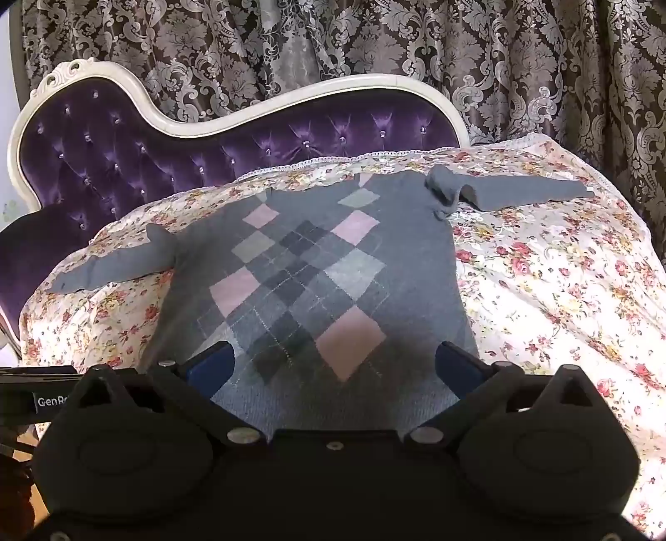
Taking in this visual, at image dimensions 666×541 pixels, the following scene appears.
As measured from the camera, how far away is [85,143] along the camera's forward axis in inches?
22.01

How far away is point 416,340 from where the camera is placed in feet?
0.80

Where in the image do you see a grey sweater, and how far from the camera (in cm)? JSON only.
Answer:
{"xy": [417, 257], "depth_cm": 33.0}

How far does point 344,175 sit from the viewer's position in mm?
575

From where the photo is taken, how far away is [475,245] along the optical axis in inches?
13.77

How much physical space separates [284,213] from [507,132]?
24.37 inches

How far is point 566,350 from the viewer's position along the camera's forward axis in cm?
25.1

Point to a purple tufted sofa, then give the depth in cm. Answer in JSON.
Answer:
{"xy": [125, 145], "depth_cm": 62.3}

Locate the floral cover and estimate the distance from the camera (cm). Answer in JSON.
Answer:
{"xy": [542, 270], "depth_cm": 31.1}

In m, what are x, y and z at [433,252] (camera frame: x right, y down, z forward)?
(0.107, -0.024, 0.336)

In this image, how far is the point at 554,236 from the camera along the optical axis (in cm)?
33.6

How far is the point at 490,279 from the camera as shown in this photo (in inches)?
12.34

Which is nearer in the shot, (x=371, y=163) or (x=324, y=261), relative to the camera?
(x=324, y=261)

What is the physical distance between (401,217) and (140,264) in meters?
0.42

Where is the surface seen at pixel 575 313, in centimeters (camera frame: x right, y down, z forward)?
(27.1, 4.6, 27.7)

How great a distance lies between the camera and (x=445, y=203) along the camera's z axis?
41.1 cm

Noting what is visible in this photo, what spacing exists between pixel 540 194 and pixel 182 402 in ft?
1.73

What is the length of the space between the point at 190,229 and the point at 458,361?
1.667ft

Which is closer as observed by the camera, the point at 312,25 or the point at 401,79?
the point at 312,25

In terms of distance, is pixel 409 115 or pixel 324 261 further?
pixel 409 115
